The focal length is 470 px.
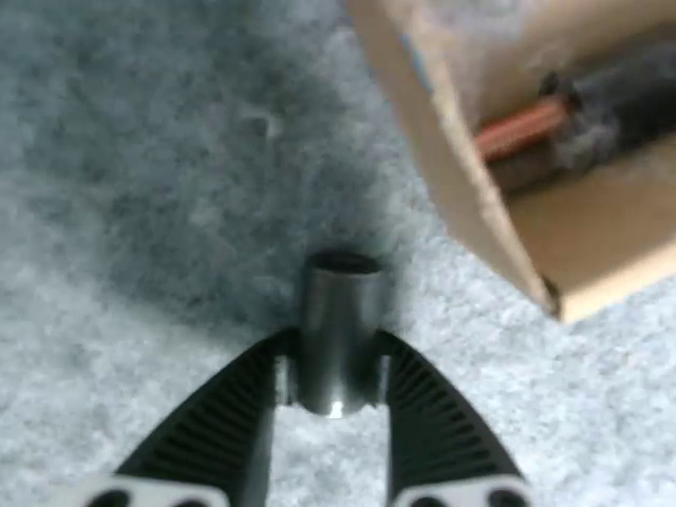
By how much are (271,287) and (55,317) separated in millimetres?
56

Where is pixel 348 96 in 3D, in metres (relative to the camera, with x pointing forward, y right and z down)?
(0.116, -0.001, -0.038)

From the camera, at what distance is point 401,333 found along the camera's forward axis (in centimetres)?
13.5

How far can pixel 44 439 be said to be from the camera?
5.24 inches

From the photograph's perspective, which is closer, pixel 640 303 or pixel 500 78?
pixel 500 78

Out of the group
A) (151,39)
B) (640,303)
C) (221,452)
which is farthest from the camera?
(640,303)

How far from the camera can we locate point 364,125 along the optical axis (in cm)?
11.8

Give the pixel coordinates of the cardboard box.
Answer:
(455, 201)

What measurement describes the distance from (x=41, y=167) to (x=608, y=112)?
0.447ft

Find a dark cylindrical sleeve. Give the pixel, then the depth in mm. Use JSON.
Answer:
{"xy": [339, 327], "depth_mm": 110}

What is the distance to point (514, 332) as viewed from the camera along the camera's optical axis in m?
0.137

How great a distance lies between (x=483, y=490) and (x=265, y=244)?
7.6 cm

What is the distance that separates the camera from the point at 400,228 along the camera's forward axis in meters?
0.126

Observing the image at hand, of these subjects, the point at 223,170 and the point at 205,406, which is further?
the point at 223,170

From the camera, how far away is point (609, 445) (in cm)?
14.9

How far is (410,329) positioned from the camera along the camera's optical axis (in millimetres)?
134

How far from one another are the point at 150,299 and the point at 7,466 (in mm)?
67

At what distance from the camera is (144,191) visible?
0.386ft

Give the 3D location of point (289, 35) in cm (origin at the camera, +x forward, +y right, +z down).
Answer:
(11.1, -1.4, -5.1)
